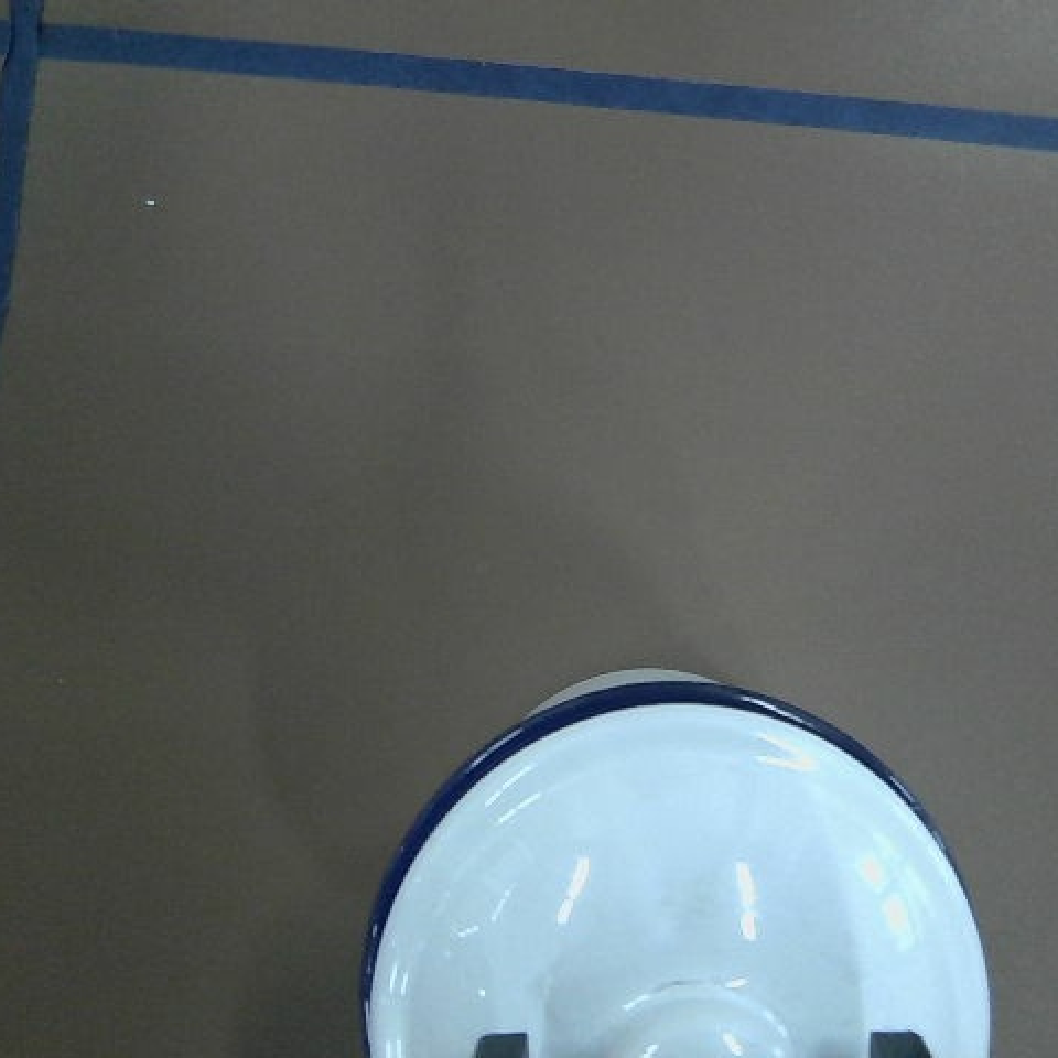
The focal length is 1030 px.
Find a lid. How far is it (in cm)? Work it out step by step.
Location: (682, 882)
Opposite edges: (391, 864), (953, 864)
Apparent span = 953 - 391 = 562 px
Actual span ≈ 9.6 cm
Distance from the camera = focal length · actual span / apparent span = 1030 · 9.6 / 562 = 17.6 cm
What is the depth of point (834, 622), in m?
0.28
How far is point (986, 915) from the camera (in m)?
0.28
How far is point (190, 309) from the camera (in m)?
0.28
